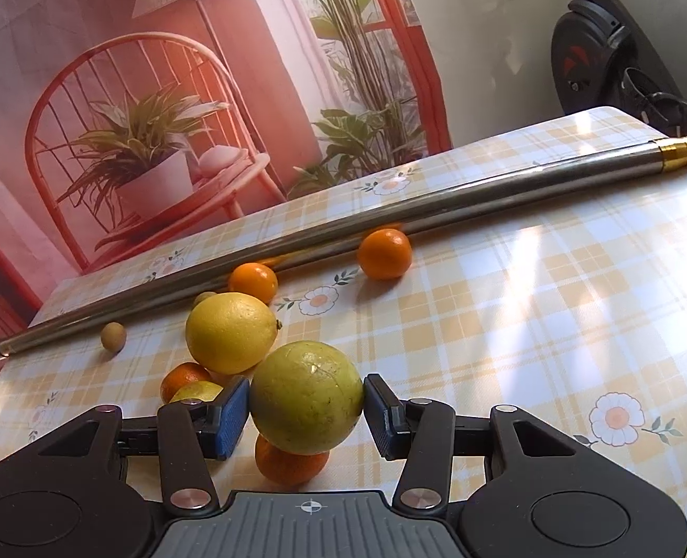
farther from viewpoint the small orange at [291, 466] vs the green-yellow fruit at [306, 398]: the small orange
true distance the green-yellow fruit at [306, 398] to the small orange at [291, 466]: 7.3 cm
viewer distance to the spot at pixel [182, 168]: 65.2 cm
the spot at pixel [543, 379] camera range: 18.4 cm
the spot at pixel [460, 0] rearward offset from the spot at pixel [458, 344]: 78.7 cm
